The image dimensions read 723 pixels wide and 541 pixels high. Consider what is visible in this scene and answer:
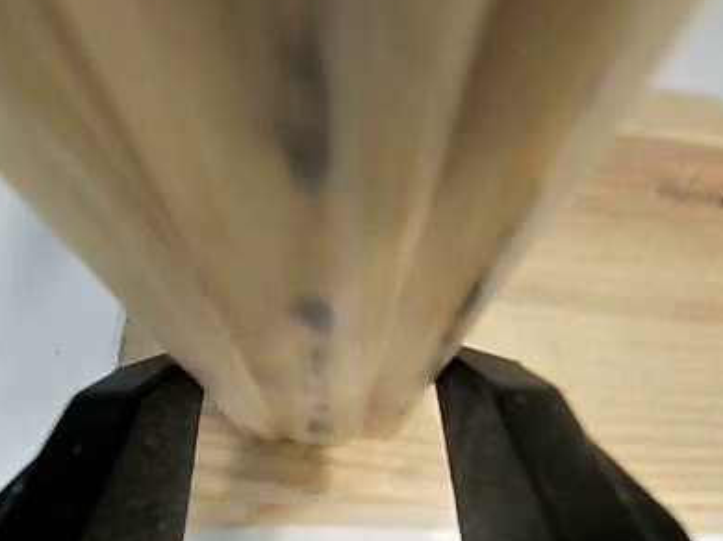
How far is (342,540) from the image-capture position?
126 millimetres

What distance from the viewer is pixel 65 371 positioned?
0.14 m

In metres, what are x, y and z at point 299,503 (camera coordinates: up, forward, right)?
(-0.055, 0.127, -0.015)

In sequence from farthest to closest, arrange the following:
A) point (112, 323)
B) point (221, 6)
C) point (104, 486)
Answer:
point (112, 323)
point (104, 486)
point (221, 6)

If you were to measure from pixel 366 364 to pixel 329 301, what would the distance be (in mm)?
18

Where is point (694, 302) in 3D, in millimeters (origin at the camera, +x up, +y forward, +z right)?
(-10, 172, 99)

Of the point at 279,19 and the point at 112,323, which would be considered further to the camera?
the point at 112,323

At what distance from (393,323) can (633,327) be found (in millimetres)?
118

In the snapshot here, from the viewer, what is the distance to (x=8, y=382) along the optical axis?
141 mm

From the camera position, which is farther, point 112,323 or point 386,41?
point 112,323

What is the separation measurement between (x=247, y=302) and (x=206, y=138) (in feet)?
0.07

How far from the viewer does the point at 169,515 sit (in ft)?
0.25

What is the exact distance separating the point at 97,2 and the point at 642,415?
0.483ft

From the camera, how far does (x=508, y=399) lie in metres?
0.07

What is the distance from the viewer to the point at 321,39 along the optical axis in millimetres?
38

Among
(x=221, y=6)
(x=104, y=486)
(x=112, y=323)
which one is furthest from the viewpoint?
(x=112, y=323)

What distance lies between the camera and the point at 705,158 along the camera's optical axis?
21.0 cm

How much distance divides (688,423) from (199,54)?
0.502ft

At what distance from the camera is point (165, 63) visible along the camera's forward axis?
0.127 ft

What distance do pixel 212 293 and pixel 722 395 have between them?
15.1 cm

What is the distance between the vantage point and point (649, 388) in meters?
0.15

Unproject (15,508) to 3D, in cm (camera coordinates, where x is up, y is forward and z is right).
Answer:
(-2.6, 5.8, -3.8)

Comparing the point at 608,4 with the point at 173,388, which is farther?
the point at 173,388
